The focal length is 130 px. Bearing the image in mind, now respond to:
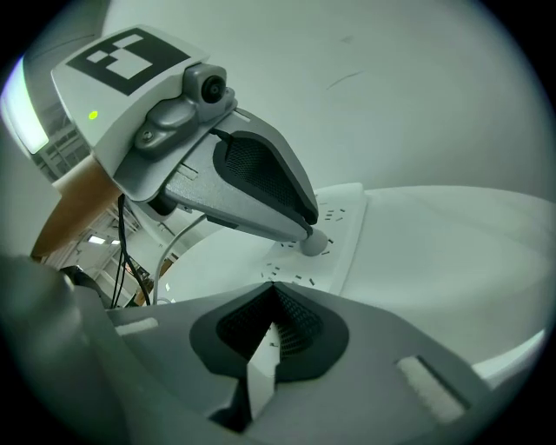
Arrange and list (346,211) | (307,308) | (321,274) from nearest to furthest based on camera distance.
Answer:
1. (307,308)
2. (321,274)
3. (346,211)

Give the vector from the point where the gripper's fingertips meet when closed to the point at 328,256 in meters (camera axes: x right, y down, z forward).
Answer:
(0.054, -0.021, 0.007)

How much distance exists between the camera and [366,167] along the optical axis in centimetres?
18.0

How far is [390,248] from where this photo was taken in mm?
110

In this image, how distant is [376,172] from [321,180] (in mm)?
97

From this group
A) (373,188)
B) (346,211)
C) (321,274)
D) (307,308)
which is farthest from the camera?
(373,188)

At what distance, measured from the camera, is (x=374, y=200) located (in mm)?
162

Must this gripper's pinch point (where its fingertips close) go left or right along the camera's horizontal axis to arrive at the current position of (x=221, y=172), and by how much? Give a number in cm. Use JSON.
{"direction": "left", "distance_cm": 3.5}

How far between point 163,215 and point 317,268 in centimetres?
14.7

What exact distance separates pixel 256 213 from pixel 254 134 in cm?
7.3

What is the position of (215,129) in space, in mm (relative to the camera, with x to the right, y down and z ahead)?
(-54, -79, 92)

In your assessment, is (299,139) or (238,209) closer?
(238,209)

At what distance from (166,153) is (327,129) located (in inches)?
7.96

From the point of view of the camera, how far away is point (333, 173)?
0.210 meters

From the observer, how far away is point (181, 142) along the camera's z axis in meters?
0.075

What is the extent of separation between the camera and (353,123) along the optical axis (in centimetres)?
14.7

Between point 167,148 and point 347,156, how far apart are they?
225 millimetres

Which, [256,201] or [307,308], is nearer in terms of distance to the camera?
[307,308]

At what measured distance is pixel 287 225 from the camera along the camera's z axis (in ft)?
0.343

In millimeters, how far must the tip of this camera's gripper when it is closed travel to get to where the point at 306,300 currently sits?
53

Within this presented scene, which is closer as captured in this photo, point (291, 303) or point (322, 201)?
point (291, 303)

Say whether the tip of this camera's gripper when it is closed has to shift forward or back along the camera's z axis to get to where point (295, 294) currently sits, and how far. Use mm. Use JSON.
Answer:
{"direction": "back", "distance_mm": 39}

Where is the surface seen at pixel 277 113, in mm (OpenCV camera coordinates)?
(0, -171, 173)

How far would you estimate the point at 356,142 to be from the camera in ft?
0.532

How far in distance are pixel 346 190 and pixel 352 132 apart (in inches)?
3.57

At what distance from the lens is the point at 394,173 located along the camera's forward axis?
16.5cm

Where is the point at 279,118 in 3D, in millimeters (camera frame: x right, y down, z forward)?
(2, -165, 179)
